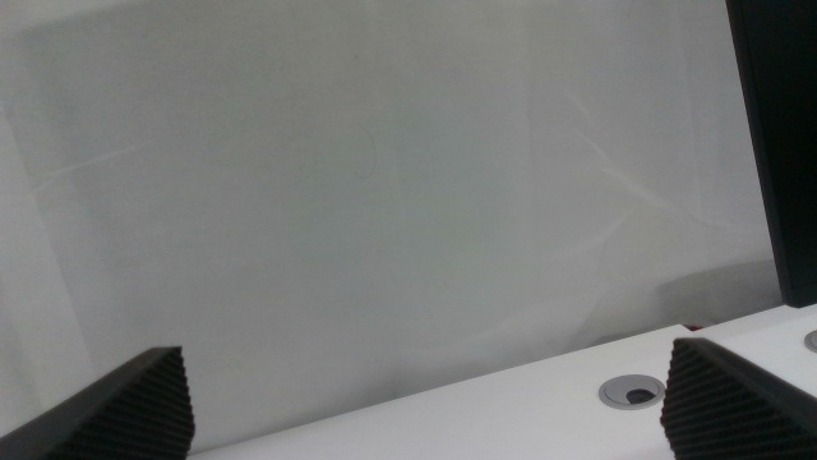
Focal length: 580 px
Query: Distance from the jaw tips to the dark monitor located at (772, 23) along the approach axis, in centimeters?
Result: Roughly 32.5cm.
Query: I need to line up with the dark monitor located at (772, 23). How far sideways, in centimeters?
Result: Right by 24.3cm.
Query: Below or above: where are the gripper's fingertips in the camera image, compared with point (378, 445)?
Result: Above.
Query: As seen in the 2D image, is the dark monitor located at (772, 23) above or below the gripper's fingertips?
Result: Above.
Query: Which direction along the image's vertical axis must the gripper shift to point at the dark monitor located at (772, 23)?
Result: Up.
